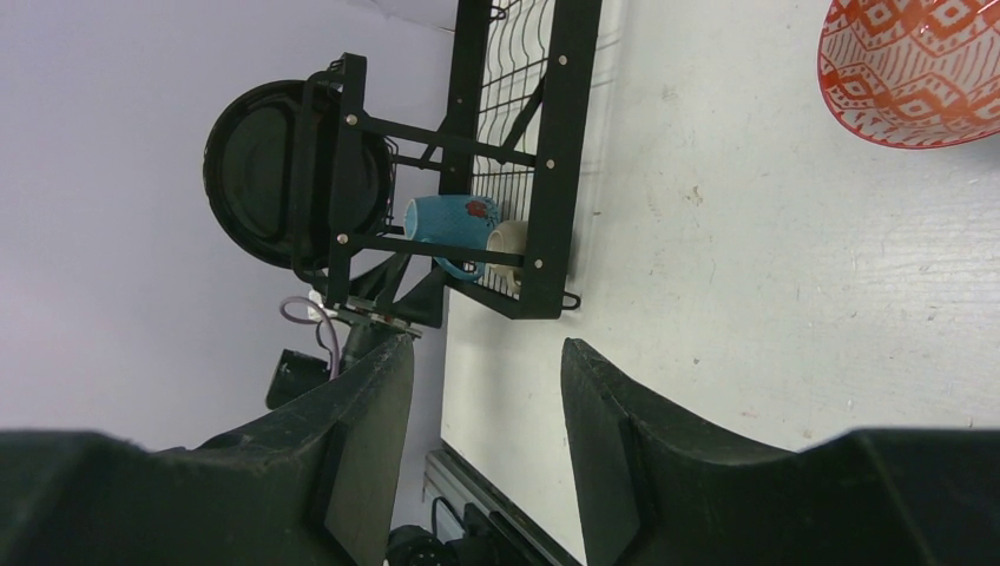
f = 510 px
sideways move needed to align with the bowl @ (907, 50)? Tell me briefly.

21.1 cm right, roughly.

Approach-axis distance from fingertips to the bowl @ (907, 50), please. Tell me briefly.

17.2 cm more.

